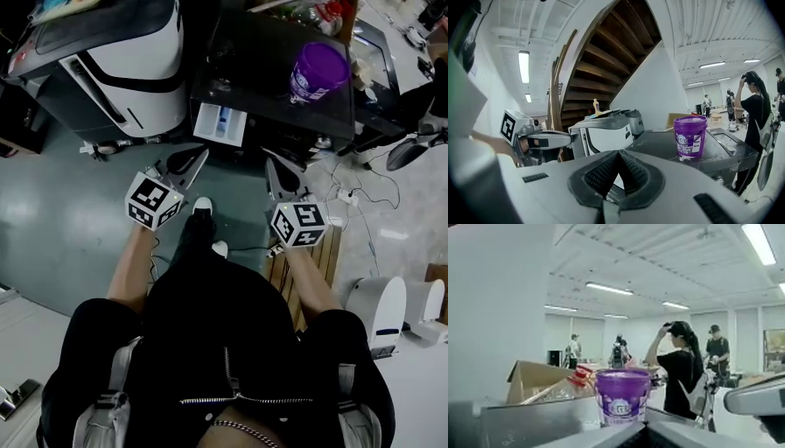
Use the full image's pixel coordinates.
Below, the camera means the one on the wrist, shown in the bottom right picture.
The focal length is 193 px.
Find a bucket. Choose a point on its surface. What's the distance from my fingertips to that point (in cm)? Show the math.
Where the fingertips would meet: pixel (658, 417), depth ≈ 11.0 cm
Bucket: pixel (622, 393), depth ≈ 49.5 cm
Ahead = object depth - fingertip depth = 49.5 - 11.0 = 38.5 cm
Right of the fingertips ≈ -6.6 cm
Down from the fingertips ≈ 11.9 cm
Straight-line distance = √(ahead² + right² + down²) = √(38.5² + (-6.6)² + 11.9²) = 40.8 cm
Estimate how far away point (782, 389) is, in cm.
16.3
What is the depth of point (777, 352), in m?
4.629
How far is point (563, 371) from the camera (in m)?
1.328
